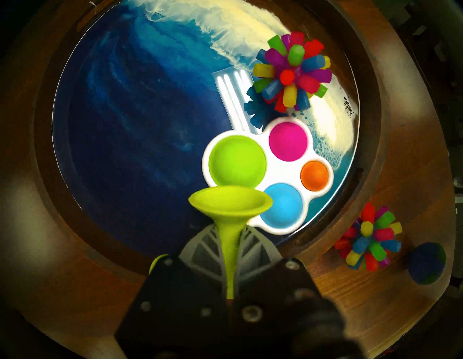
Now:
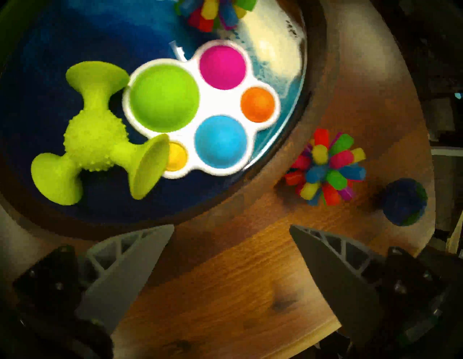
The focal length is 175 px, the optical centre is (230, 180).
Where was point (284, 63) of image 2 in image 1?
[339, 137]
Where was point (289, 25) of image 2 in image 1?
[346, 102]
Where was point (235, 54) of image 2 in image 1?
[299, 130]
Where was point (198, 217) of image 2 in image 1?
hidden
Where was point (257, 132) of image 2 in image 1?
[312, 199]
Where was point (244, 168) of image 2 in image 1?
[297, 230]
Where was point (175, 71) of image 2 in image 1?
[248, 142]
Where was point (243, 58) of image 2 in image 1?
[306, 134]
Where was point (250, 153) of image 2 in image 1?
[303, 217]
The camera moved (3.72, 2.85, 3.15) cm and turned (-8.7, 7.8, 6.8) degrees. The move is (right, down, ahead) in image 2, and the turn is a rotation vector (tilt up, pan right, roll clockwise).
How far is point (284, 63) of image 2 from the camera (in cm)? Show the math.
Same point in image 1: (339, 137)
Lens distortion: too large to triangulate
Estimated depth ≈ 16.9 cm
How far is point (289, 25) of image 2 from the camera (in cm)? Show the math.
Same point in image 1: (346, 102)
Lens distortion: too large to triangulate
Estimated depth ≈ 16.5 cm
